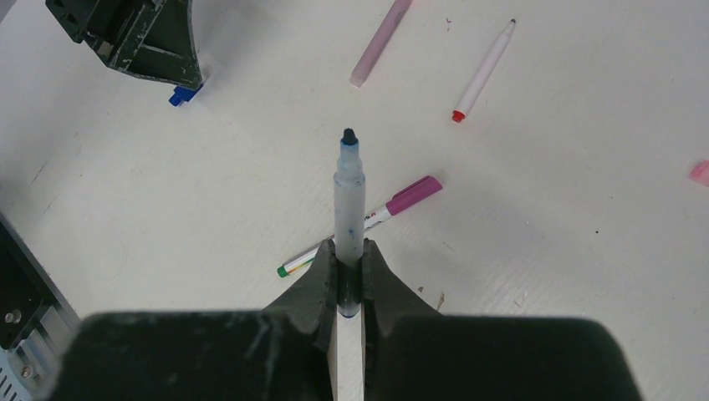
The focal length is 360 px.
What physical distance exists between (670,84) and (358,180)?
0.841 ft

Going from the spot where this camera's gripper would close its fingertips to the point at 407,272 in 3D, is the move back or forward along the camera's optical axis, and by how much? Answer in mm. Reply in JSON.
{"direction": "forward", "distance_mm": 113}

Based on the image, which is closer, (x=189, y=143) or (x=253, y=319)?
(x=253, y=319)

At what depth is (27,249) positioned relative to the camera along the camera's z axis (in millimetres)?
376

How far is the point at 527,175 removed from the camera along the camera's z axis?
0.817 ft

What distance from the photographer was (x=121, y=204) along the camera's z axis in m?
0.347

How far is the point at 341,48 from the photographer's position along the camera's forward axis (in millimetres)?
305

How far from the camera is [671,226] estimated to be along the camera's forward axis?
0.726 feet

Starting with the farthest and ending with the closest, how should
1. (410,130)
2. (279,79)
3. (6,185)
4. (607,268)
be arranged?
1. (6,185)
2. (279,79)
3. (410,130)
4. (607,268)

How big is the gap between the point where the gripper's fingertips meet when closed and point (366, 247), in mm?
23

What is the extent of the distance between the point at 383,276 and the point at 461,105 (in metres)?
0.201

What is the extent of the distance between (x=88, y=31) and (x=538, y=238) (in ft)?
1.039

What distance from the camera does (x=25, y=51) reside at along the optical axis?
1.402 feet

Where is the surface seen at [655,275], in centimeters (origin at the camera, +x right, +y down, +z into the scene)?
(18.5, 4.4, 22.0)

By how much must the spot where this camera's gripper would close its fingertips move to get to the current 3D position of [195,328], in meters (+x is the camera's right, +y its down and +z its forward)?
(-0.014, -0.006, -0.116)

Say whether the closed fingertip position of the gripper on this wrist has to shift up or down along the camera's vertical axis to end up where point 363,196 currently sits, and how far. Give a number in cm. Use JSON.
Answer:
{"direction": "up", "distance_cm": 2.0}

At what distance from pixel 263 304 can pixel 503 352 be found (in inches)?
11.01

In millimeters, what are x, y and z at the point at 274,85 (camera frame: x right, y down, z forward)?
(-71, -104, 319)

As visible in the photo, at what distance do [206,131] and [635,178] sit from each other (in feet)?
1.108

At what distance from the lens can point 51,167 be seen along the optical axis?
383 millimetres

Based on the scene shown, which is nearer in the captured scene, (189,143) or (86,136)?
(189,143)

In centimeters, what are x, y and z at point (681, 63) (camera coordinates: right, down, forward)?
(21.3, -9.2, 23.4)

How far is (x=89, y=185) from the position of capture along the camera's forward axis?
0.363 m

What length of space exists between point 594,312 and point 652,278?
0.039 m

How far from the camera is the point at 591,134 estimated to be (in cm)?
24.2

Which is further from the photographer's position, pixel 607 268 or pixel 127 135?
pixel 127 135

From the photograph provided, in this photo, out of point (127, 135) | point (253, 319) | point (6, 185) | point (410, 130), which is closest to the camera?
point (253, 319)
